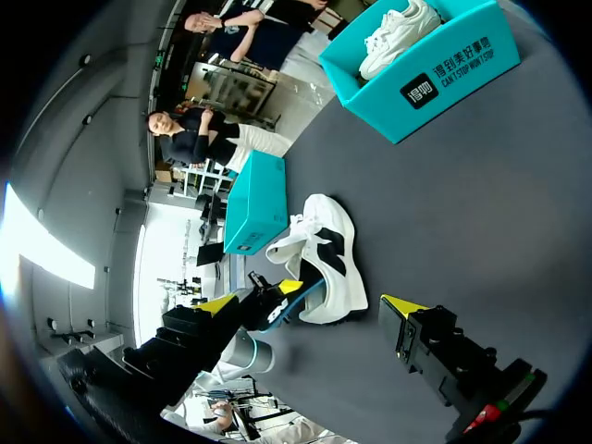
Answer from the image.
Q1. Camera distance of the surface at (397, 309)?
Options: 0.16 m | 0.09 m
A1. 0.09 m

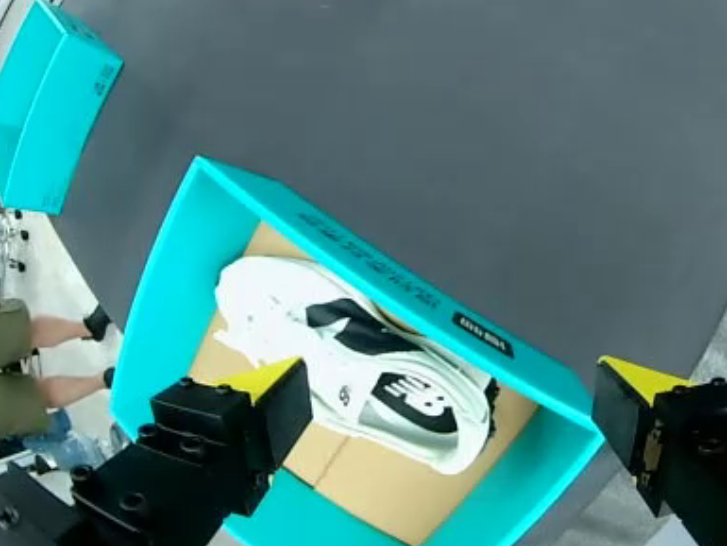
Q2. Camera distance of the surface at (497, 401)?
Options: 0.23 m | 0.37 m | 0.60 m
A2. 0.37 m

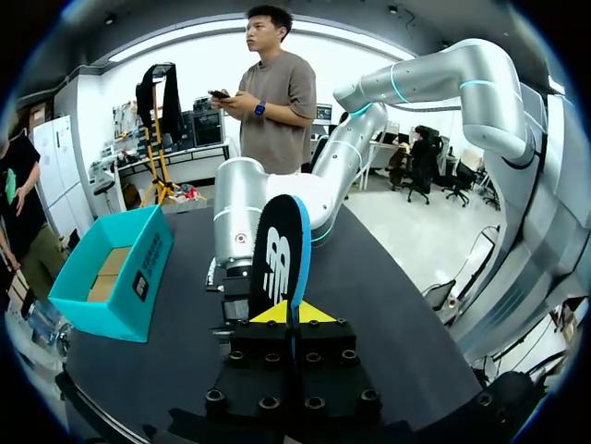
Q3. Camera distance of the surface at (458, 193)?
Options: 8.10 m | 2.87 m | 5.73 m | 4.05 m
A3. 2.87 m

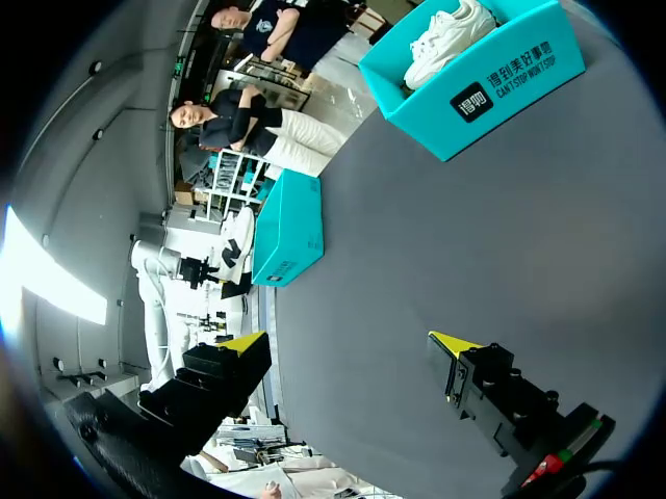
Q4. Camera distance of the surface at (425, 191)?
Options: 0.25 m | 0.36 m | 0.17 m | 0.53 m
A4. 0.36 m

